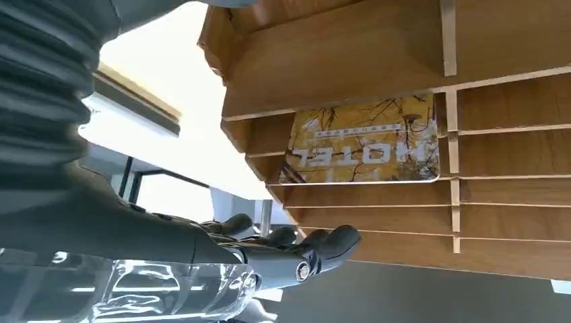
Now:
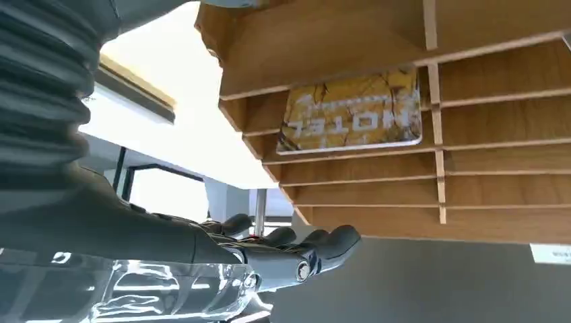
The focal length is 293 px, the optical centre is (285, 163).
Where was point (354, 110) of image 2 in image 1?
[365, 140]
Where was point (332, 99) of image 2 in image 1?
[341, 125]
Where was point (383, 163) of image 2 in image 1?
[393, 188]
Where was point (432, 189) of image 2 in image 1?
[446, 218]
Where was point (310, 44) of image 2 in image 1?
[318, 65]
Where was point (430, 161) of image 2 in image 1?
[445, 190]
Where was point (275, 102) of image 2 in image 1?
[281, 123]
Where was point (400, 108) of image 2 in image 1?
[415, 140]
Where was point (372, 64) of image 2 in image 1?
[384, 90]
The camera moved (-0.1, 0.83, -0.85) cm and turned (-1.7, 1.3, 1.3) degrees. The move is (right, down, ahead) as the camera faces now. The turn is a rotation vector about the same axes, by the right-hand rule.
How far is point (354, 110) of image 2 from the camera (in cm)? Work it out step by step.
Same point in image 1: (365, 140)
Lens distortion: small
Without the rotation = (365, 140) rotated by (1.7, -1.3, -1.3) degrees = (357, 130)
Disparity in y = 130 − 110 = 20 px
Pixels from centre = 130 − 163 = -33 px
Depth = (focal length × move down − pixels from centre × move ahead) ÷ disparity = (293 × 0.83 − (-33) × (-0.85)) ÷ 20 = (243.19 − 28.05) ÷ 20 = 215.14 ÷ 20 = 10.8 cm
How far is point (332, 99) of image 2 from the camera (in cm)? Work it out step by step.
Same point in image 1: (341, 125)
Lens distortion: small
Without the rotation = (341, 125) rotated by (1.7, -1.3, -1.3) degrees = (333, 115)
Disparity in y = 115 − 99 = 16 px
Pixels from centre = 115 − 163 = -48 px
Depth = (focal length × move down − pixels from centre × move ahead) ÷ disparity = (293 × 0.83 − (-48) × (-0.85)) ÷ 16 = (243.19 − 40.8) ÷ 16 = 202.39 ÷ 16 = 12.6 cm
